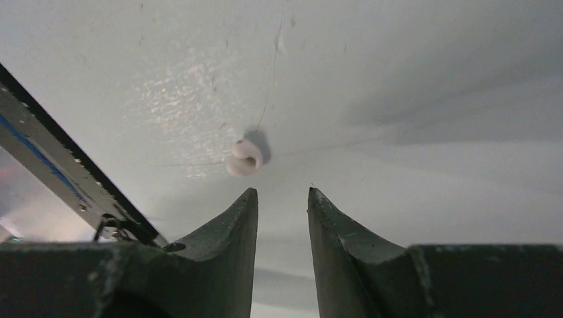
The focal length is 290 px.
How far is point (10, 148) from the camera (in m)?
0.324
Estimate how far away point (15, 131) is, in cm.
29.6
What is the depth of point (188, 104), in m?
0.186
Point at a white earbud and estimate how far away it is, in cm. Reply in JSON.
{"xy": [245, 161], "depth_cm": 20.2}
